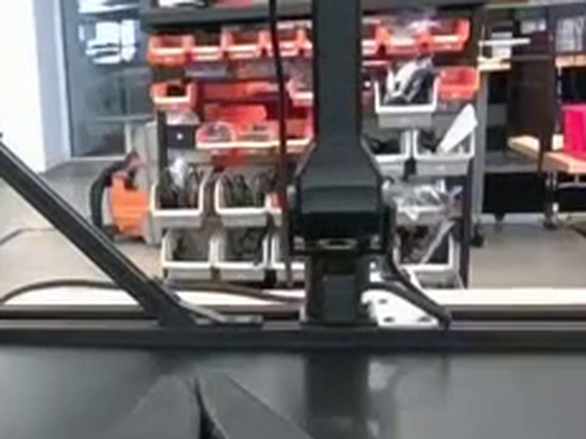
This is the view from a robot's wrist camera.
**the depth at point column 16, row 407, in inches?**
23.2 inches

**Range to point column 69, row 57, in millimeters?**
4824 millimeters

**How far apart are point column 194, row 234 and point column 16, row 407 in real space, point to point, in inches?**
72.6 inches

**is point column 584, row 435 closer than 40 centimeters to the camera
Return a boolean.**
false

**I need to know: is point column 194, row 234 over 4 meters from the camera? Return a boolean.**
false

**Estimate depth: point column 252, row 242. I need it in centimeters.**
238.4 centimeters

